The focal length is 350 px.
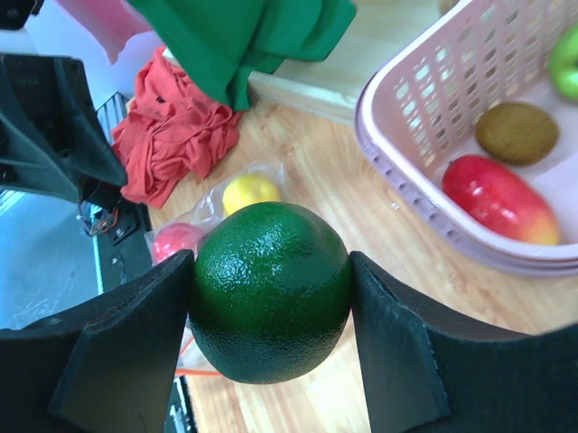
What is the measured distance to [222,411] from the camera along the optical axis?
43.1 cm

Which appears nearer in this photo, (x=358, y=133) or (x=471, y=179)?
(x=358, y=133)

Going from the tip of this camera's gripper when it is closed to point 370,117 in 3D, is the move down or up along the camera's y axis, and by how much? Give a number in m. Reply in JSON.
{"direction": "up", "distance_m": 0.092}

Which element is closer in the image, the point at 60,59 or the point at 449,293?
the point at 60,59

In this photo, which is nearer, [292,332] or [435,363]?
[435,363]

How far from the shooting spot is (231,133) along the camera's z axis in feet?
1.882

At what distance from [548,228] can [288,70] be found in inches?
17.02

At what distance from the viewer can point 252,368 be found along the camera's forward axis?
0.115 meters

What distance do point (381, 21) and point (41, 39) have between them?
657mm

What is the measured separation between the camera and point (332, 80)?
521 mm

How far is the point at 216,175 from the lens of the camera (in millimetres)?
580

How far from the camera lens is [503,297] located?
334 millimetres

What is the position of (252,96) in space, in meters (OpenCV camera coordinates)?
(-0.057, -0.198, 0.589)

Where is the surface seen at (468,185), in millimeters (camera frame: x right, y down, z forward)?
(173, -27, 332)

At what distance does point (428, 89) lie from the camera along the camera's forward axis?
0.309 meters

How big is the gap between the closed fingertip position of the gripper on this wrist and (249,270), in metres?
0.040

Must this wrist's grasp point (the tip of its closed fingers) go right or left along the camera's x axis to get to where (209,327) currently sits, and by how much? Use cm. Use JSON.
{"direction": "left", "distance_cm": 1.9}

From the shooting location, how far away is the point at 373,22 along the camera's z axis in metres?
0.522

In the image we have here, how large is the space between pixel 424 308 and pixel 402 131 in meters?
0.267

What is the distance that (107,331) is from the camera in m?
0.074

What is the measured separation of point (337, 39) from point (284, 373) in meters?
0.539

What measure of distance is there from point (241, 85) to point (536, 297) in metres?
0.470

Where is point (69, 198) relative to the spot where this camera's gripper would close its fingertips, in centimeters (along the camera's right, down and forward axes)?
(-17.0, -3.3, 13.5)

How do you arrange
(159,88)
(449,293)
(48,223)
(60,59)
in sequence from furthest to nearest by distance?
(48,223) → (159,88) → (449,293) → (60,59)

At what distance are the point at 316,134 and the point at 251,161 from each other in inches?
4.43

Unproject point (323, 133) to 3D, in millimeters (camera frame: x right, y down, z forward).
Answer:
(53, -115, 504)

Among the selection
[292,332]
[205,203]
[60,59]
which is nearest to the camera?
[292,332]
